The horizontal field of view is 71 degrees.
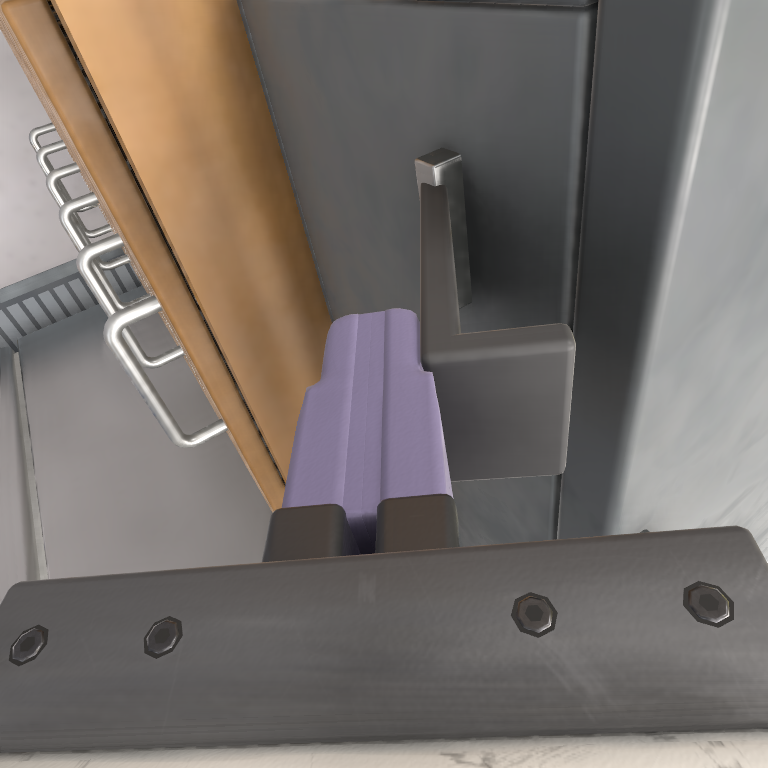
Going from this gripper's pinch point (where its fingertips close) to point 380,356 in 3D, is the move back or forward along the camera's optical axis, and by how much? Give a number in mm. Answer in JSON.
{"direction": "back", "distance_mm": 25}

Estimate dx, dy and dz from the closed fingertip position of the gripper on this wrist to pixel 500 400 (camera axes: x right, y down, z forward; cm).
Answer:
(2.3, 0.6, -2.3)

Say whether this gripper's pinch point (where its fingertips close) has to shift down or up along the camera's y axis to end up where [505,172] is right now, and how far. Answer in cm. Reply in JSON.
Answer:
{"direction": "up", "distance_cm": 5.3}

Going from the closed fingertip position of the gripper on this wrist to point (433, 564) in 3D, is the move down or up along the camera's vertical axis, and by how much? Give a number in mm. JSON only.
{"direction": "down", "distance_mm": 24}

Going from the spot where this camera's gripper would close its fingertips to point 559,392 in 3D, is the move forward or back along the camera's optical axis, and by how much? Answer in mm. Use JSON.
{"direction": "back", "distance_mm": 25}

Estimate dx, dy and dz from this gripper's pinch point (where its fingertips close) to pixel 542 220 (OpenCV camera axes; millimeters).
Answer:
(40, -40, 8)

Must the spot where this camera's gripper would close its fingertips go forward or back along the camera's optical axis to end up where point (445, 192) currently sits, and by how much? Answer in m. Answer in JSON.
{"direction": "forward", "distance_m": 0.022}

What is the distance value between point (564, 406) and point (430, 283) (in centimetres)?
3.9

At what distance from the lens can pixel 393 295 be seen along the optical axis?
0.809 ft

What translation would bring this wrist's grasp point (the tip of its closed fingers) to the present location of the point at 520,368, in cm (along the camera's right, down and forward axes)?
(2.5, 0.0, -2.9)

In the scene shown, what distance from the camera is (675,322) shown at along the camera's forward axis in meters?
0.130

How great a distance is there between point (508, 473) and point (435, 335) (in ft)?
0.130

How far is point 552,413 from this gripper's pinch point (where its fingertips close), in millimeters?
41

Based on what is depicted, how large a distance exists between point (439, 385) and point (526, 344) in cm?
1.8

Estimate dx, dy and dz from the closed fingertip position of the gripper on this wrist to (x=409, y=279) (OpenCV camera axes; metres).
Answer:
(0.010, -0.041, 0.093)

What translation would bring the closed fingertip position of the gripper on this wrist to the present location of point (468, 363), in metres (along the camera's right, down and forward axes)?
(0.015, -0.001, -0.029)

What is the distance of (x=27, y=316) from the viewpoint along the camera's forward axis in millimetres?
1085

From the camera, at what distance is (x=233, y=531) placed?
0.637 metres

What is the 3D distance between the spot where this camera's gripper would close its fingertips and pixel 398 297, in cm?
11.7

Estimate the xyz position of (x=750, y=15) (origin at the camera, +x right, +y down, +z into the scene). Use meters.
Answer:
(0.060, -0.060, 0.089)
